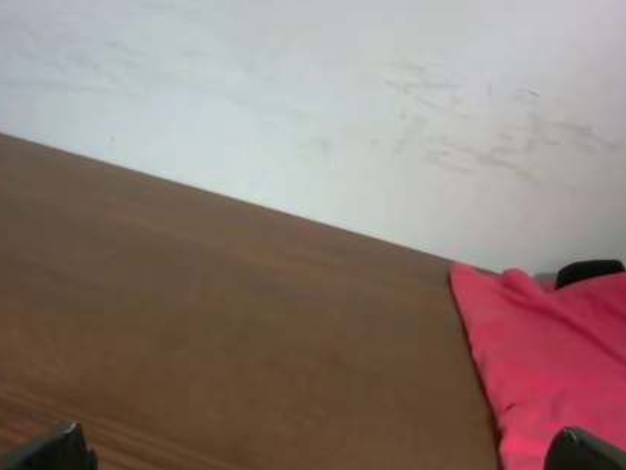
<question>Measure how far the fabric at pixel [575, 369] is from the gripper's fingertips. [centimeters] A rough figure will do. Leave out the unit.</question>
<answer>42</answer>
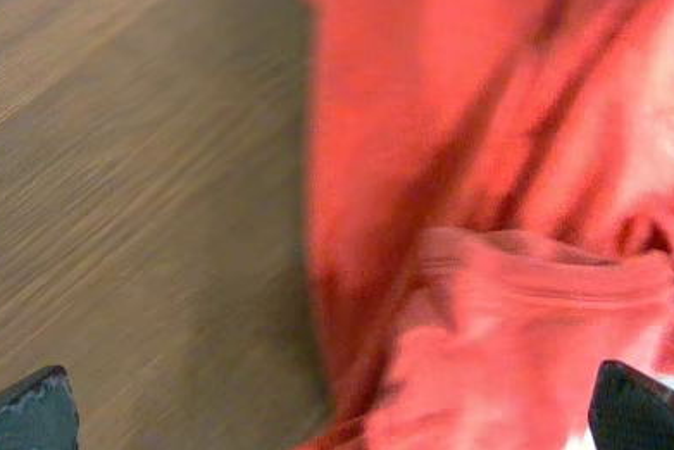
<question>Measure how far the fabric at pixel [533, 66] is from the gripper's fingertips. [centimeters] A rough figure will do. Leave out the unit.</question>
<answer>26</answer>
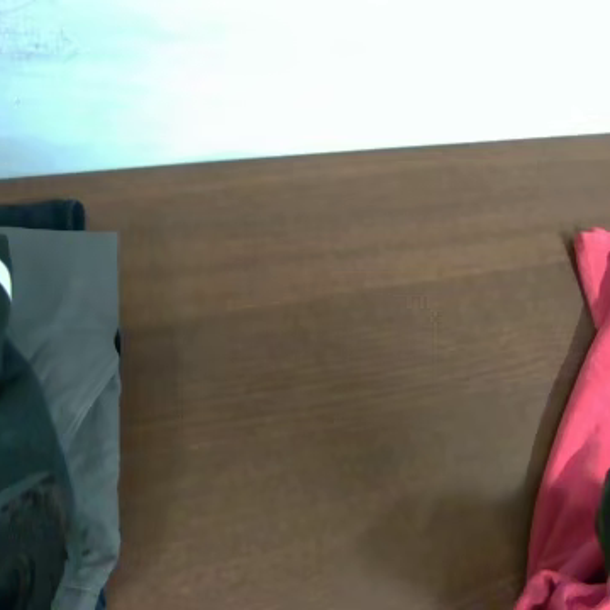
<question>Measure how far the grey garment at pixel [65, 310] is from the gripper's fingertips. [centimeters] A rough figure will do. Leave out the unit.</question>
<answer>29</answer>
